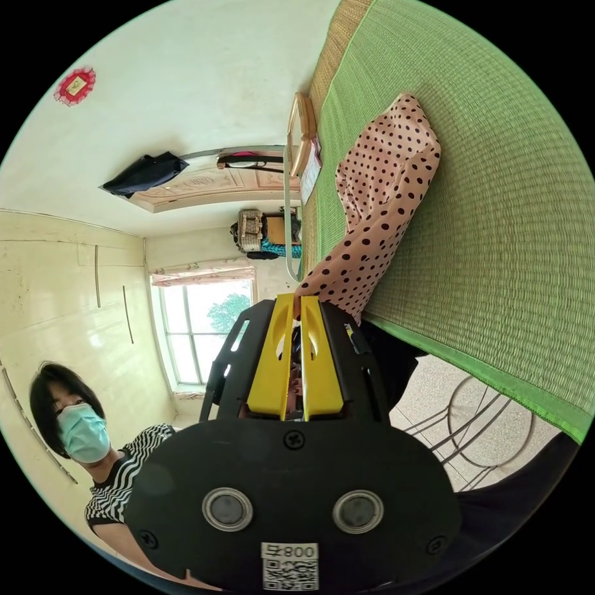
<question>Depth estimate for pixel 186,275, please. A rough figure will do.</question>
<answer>277 cm</answer>
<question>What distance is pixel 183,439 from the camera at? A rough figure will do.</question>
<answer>4 cm</answer>
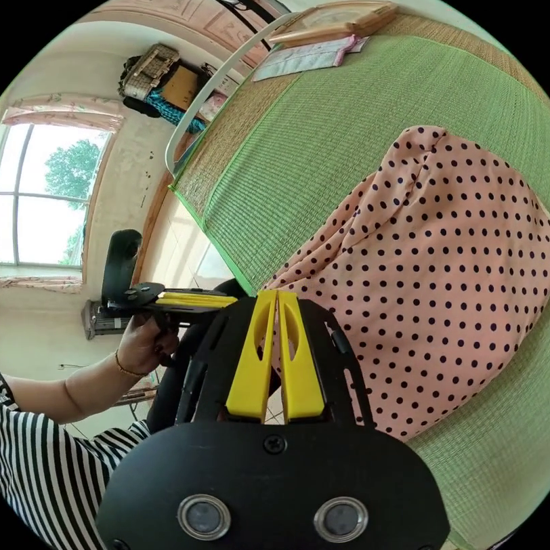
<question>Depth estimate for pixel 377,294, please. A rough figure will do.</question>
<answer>18 cm</answer>
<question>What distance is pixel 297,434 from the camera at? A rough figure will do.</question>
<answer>4 cm</answer>
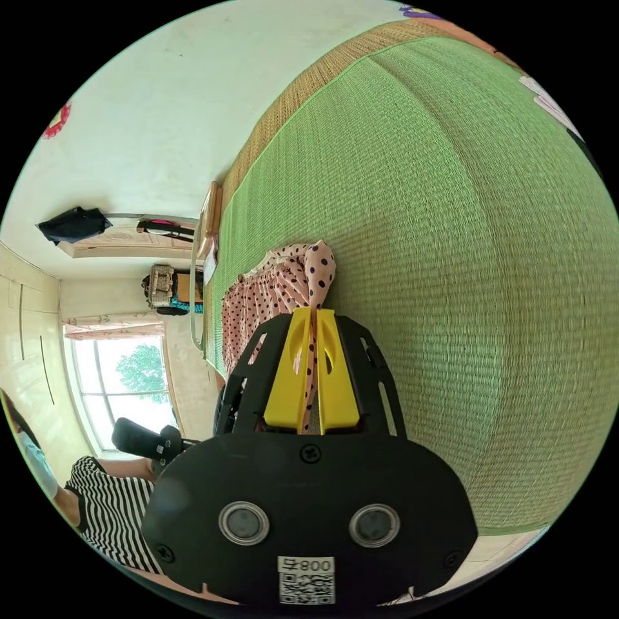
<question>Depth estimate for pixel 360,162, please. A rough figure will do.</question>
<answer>16 cm</answer>
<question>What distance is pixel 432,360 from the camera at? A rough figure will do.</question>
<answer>12 cm</answer>
